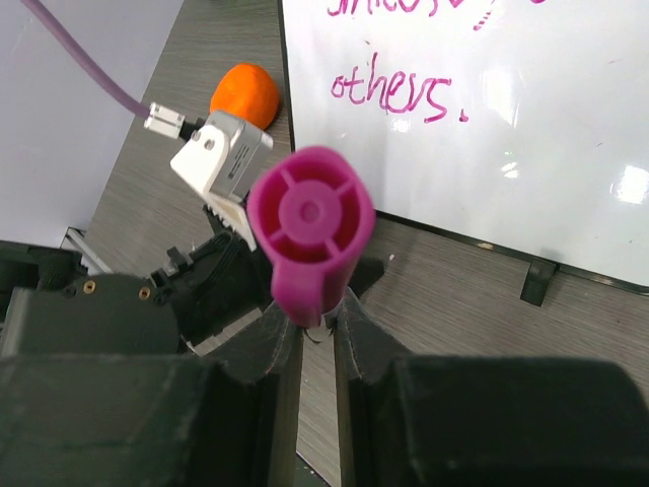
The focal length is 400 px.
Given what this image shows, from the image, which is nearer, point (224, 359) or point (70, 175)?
point (224, 359)

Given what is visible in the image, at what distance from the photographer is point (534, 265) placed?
0.771 ft

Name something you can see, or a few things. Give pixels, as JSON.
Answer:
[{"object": "purple cable", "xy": [86, 63]}]

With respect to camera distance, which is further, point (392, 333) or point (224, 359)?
point (392, 333)

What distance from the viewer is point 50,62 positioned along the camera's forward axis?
24.50 inches

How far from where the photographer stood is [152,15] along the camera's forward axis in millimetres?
696

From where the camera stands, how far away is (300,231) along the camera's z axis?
0.07m

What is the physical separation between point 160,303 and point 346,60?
8.50 inches

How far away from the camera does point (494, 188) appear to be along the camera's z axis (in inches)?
9.81

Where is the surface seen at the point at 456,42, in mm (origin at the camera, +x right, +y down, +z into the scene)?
(77, -118, 231)

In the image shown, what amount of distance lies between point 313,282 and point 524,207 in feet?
0.69

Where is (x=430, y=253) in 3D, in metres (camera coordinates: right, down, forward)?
(0.083, 0.008, 0.317)

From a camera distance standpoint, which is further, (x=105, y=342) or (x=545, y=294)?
(x=545, y=294)

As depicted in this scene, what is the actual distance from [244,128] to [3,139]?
2.047ft

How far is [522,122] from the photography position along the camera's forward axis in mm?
223

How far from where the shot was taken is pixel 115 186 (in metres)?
0.67

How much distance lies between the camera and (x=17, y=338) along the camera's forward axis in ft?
0.51

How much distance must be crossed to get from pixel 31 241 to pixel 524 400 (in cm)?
84.9
